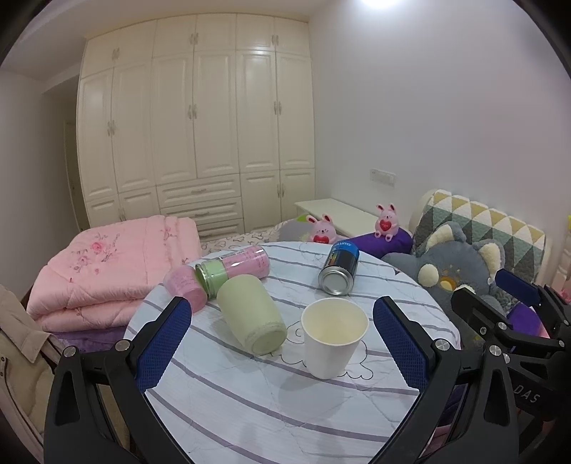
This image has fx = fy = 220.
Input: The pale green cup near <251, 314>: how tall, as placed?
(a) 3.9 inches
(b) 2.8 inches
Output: (b)
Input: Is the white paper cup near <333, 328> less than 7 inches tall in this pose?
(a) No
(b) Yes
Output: (b)
